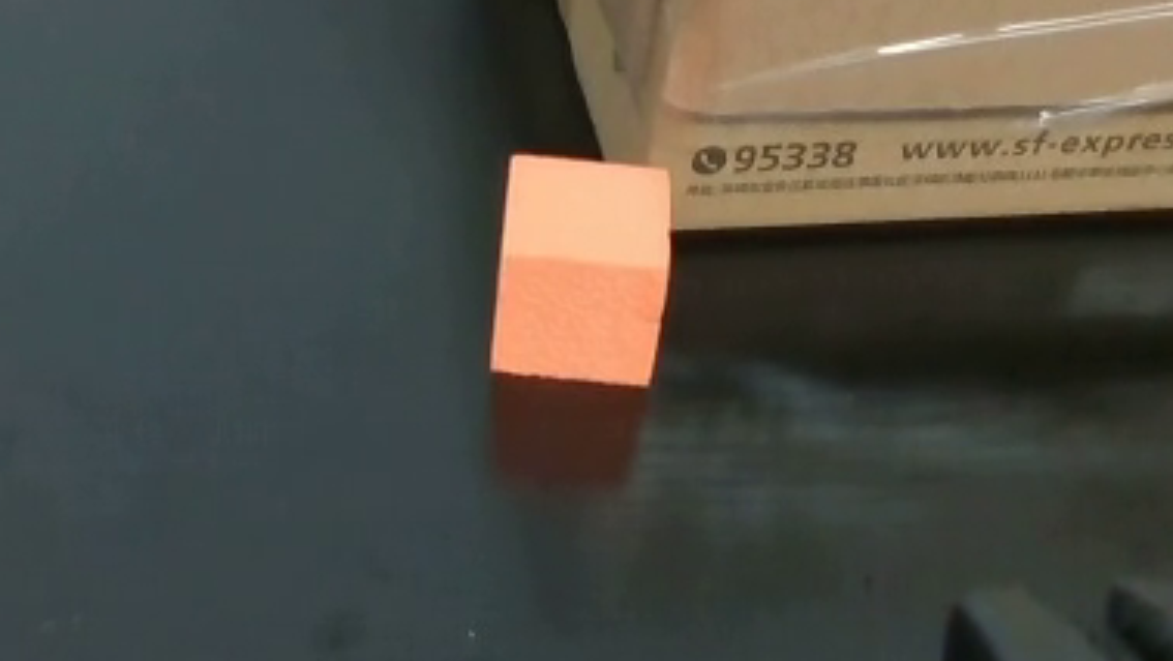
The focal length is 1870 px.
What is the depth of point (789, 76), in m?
0.430
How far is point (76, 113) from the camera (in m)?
0.505
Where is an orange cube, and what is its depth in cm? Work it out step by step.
Location: (581, 271)
Opposite edges: (573, 380), (593, 164)
Apparent size = √((593 - 573)² + (380 - 164)²) = 217 px
Real size ≈ 5.0 cm
Distance = focal length · real size / apparent size = 1870 · 5.0 / 217 = 43.1 cm
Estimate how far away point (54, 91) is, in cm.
51.3
